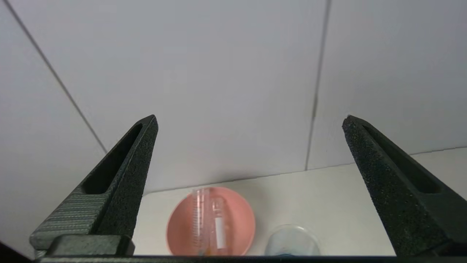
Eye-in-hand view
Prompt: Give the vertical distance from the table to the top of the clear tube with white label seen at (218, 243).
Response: 5.1 centimeters

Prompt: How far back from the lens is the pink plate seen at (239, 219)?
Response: 44.4 centimeters

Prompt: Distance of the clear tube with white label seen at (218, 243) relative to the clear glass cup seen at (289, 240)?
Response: 11.9 centimeters

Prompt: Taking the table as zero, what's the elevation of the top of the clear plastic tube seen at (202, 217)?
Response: 7.3 centimeters

